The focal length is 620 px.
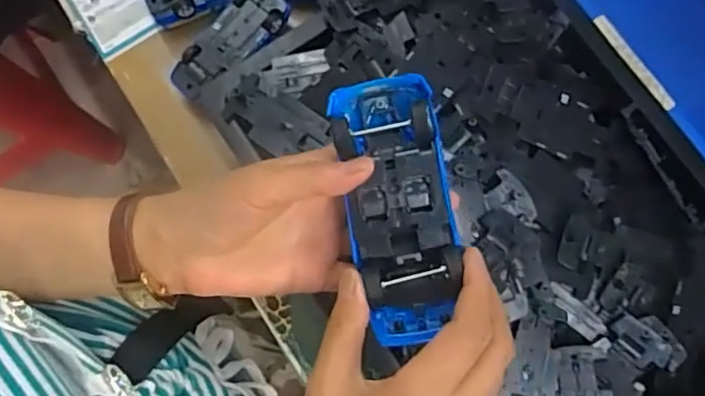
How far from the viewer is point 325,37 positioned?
20.65 inches

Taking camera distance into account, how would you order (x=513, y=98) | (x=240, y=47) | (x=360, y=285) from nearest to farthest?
(x=360, y=285), (x=513, y=98), (x=240, y=47)

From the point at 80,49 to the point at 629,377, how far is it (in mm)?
1312

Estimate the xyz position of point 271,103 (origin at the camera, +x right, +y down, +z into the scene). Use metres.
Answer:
(-0.067, -0.078, 0.510)

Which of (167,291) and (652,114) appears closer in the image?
(167,291)

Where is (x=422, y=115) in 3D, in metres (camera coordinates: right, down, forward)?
(0.035, -0.041, 0.306)

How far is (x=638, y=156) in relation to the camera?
0.520 m

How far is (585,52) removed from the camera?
539mm

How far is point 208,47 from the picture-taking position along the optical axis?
59.2 cm

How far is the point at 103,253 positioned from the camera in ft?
1.035

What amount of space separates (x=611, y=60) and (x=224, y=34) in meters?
0.353

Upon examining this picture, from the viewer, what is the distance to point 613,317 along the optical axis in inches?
19.83

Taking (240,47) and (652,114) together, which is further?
(240,47)

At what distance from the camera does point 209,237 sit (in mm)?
296

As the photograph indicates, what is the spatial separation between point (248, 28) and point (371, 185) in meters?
0.341

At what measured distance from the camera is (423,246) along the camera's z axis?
0.305m

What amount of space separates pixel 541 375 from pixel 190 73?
414 mm

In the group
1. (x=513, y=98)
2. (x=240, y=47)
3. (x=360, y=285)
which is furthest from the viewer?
(x=240, y=47)

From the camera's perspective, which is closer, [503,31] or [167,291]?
[167,291]

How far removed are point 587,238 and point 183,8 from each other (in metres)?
0.425

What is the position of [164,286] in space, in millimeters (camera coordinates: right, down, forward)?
(-96, 45, 315)

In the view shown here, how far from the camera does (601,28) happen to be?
0.550 meters

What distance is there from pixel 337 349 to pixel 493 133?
259 millimetres
